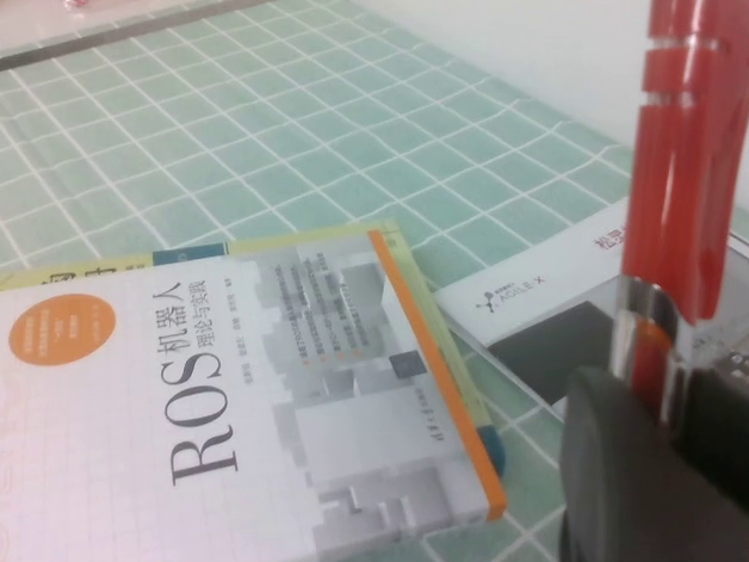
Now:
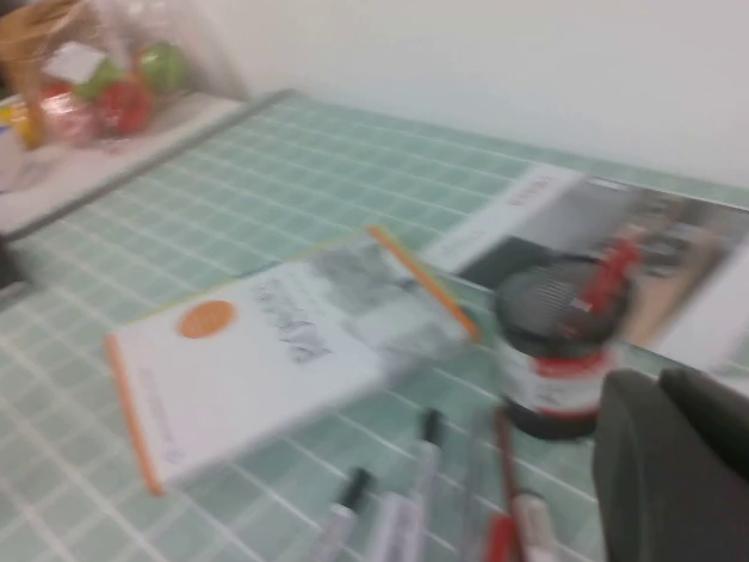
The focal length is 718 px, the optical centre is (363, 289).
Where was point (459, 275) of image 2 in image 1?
[496, 352]
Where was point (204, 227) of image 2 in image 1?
[146, 149]
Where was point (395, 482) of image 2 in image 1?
out of view
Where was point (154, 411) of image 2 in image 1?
out of view
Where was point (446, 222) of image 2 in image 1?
[493, 246]
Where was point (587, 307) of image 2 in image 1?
out of view
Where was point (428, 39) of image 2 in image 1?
out of view
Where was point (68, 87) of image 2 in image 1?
out of view
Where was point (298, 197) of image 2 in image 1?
[292, 141]
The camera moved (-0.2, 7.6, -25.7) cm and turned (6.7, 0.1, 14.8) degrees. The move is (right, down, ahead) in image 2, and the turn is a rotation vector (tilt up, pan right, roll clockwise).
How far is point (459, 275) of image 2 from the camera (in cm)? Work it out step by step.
Match in image 1: (496, 352)
Lens distortion: small
Corrected for the turn = (496, 352) rotated by (-6.7, -0.1, -14.8) degrees = (519, 400)
Parallax in y = 400 − 275 = 125 px
Pixels from centre = 400 − 289 = 111 px
Depth = (focal length × move down − pixels from centre × move ahead) ÷ parallax = (718 × 7.6 − 111 × (-25.7)) ÷ 125 = (5456.8 − (-2852.7)) ÷ 125 = 8309.5 ÷ 125 = 66.5 cm
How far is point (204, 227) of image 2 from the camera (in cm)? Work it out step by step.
Match in image 1: (146, 149)
Lens distortion: small
Corrected for the turn = (146, 149) rotated by (-6.7, -0.1, -14.8) degrees = (130, 293)
Parallax in x = 130 − 204 = -74 px
Pixels from centre = 130 − 363 = -233 px
Depth = (focal length × move right − pixels from centre × move ahead) ÷ parallax = (718 × (-0.2) − (-233) × (-25.7)) ÷ (-74) = (-143.6 − 5988.1) ÷ (-74) = -6131.7 ÷ (-74) = 82.9 cm
